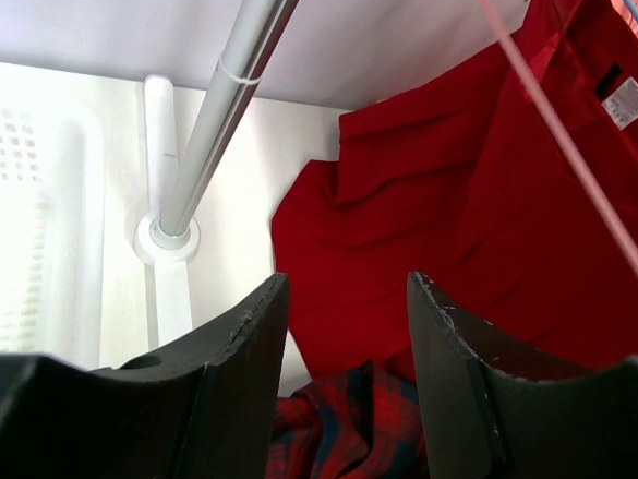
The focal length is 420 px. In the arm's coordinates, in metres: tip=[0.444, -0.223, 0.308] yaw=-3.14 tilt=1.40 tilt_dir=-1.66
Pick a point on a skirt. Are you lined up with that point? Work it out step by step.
Skirt: at (436, 210)
Going straight down, the gripper lands at: (207, 387)
Gap right in the picture ≈ 0.191 m
Gap up in the picture ≈ 0.175 m
Picture right, in the arm's axes = (cos(yaw), sin(yaw)) = (cos(-3.14), sin(-3.14)) = (-1.000, -0.002)
Picture up, in the arm's axes = (-sin(yaw), cos(yaw)) = (0.002, -1.000)
Move = gap right * picture right + gap up * picture up = 0.191 * (-1.000, -0.002) + 0.175 * (0.002, -1.000) = (-0.191, -0.175) m
New position = tip + move = (0.444, -0.223) + (-0.191, -0.175) = (0.253, -0.398) m
Length of the move = sqrt((-0.191)^2 + (-0.175)^2) = 0.259 m
Lined up (within 0.02 m)? 0.259 >= 0.02, so no
